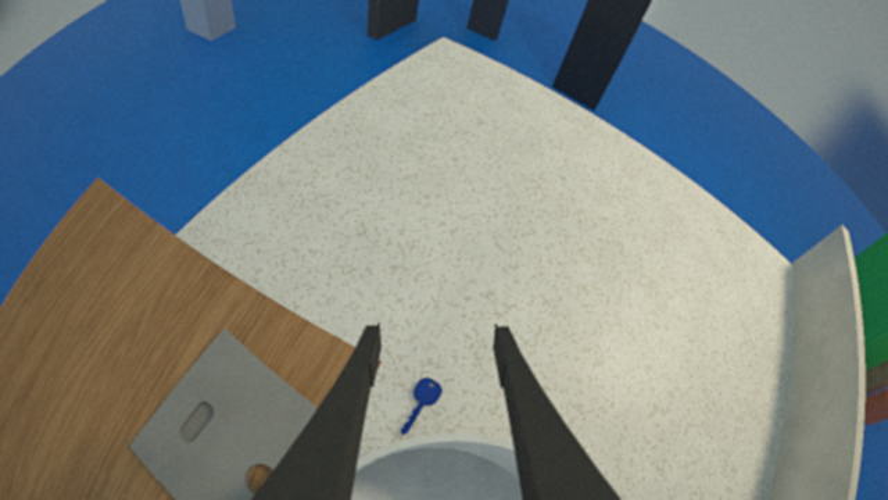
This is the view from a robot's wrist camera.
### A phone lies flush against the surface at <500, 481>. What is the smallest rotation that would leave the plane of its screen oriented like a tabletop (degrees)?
0 degrees

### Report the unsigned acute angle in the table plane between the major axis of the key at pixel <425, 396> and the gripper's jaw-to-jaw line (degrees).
61 degrees

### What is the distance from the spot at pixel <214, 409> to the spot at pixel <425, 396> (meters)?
0.174 meters

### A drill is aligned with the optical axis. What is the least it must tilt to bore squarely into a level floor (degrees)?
32 degrees

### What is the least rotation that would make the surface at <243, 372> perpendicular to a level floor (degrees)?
90 degrees

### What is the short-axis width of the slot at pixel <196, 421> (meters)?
0.017 meters

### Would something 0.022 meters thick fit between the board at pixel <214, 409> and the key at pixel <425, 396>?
yep

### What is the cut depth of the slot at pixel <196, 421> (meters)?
0.007 meters

